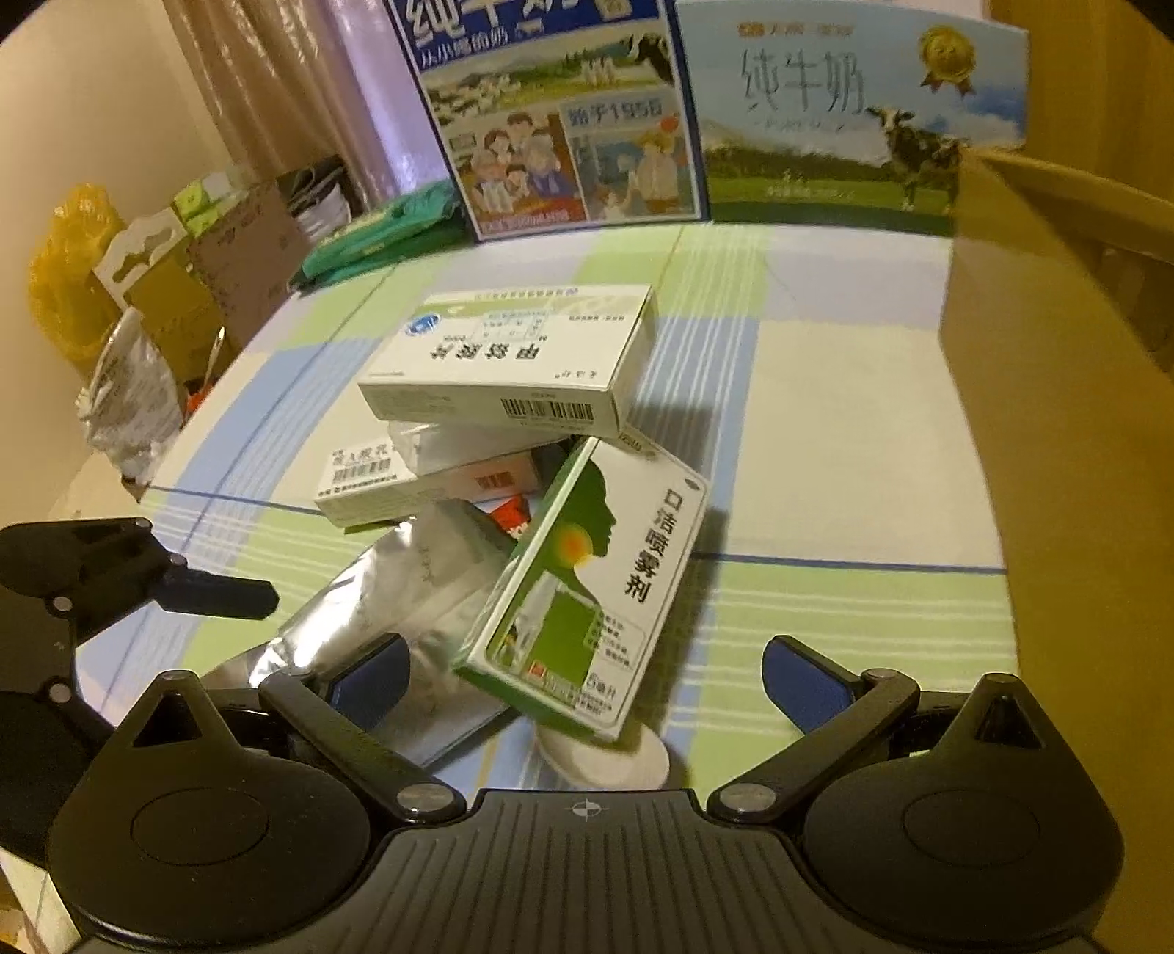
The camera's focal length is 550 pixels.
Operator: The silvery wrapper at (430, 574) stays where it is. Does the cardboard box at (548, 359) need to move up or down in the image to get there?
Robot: Down.
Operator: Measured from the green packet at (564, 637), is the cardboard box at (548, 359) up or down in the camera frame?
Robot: Up.
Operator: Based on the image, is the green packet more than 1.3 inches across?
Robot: Yes.
